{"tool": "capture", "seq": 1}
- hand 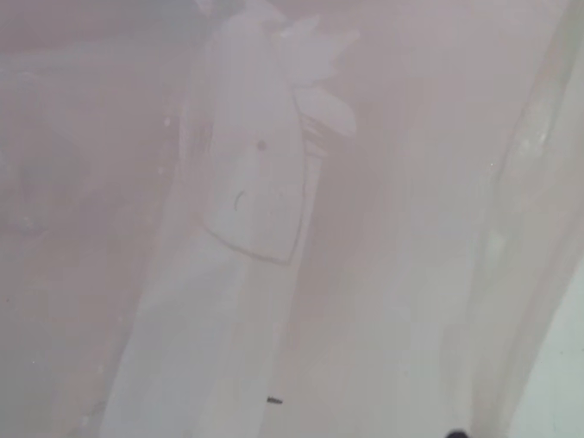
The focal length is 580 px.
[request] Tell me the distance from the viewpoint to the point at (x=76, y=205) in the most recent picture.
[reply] Its depth is about 32.6 cm.
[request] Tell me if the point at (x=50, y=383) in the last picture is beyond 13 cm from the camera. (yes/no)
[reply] yes
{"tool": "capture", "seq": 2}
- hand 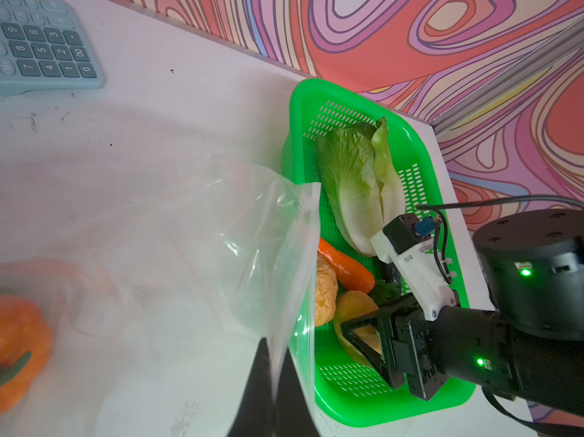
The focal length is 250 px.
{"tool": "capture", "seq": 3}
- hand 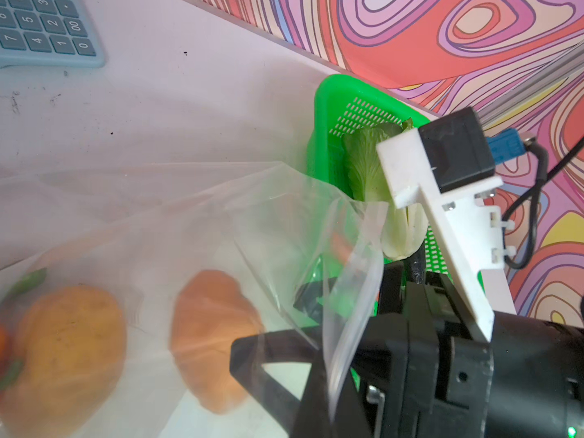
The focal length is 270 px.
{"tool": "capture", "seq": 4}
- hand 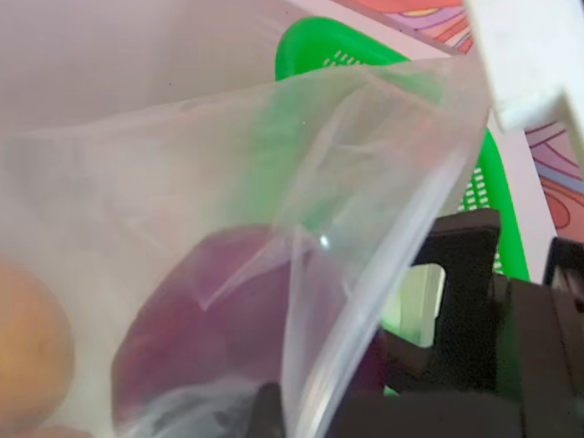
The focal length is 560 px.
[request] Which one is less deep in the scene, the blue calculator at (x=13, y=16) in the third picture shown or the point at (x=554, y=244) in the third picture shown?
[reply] The closer one is the blue calculator at (x=13, y=16) in the third picture shown.
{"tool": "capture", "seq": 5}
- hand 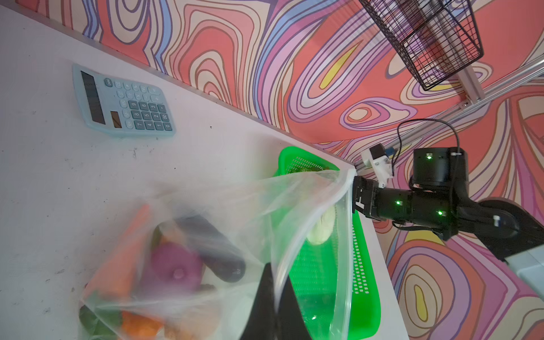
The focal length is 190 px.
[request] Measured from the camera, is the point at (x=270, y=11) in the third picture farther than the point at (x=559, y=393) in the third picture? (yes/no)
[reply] yes
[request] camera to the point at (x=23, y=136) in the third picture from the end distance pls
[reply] Estimated at 27.4 cm.
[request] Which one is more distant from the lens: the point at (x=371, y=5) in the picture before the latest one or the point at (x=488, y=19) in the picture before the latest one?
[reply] The farther one is the point at (x=371, y=5) in the picture before the latest one.
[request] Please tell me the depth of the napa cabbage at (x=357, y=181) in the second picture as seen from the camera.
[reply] About 34.8 cm from the camera.
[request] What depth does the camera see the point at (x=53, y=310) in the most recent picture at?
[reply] It's about 22.6 cm away.
